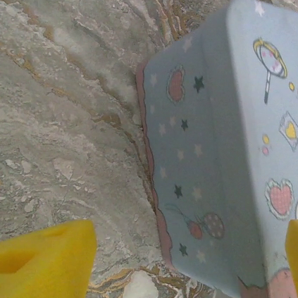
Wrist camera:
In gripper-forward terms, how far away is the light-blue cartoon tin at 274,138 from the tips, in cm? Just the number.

2.6

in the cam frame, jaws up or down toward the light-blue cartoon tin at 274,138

up

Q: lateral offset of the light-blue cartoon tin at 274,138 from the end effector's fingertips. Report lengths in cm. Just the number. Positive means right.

3.2

